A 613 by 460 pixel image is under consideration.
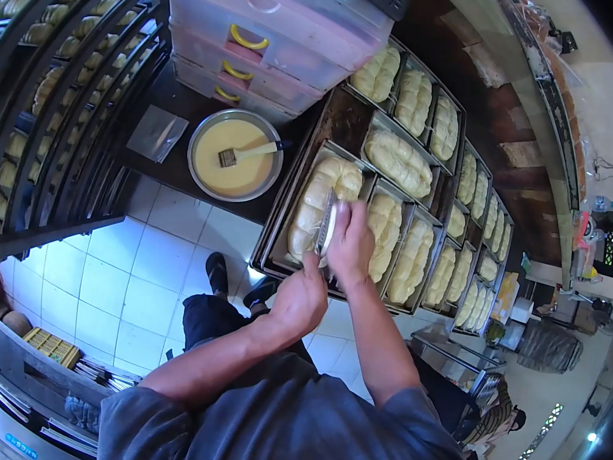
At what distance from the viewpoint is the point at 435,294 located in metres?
0.77

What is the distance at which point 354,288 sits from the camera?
0.36 metres

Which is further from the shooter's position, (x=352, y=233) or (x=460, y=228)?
(x=460, y=228)

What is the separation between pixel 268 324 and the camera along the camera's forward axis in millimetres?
324

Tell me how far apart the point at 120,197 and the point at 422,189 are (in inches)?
48.28

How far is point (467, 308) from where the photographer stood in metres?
0.91

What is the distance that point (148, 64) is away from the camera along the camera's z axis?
0.54m

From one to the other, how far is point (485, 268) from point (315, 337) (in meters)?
1.22

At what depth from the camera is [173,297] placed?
123.0 centimetres

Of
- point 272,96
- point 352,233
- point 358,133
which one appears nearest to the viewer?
point 352,233

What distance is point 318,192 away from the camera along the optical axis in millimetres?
436

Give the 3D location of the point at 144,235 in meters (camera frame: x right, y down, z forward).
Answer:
(-0.875, 0.027, 1.137)

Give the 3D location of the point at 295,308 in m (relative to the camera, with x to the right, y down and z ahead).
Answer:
(-0.014, 0.107, 0.329)

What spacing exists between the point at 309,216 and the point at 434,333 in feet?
8.86

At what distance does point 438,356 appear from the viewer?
1.97 metres

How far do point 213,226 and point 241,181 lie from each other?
34.44 inches

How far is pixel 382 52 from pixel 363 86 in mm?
153

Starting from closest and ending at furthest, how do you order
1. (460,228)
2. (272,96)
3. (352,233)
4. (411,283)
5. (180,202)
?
(352,233)
(272,96)
(411,283)
(460,228)
(180,202)

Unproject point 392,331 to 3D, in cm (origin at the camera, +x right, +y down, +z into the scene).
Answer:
(14.0, 15.9, 35.5)

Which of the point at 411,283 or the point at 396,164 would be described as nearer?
the point at 396,164

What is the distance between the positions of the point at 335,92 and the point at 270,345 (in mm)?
490

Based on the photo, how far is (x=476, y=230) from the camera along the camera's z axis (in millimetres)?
881
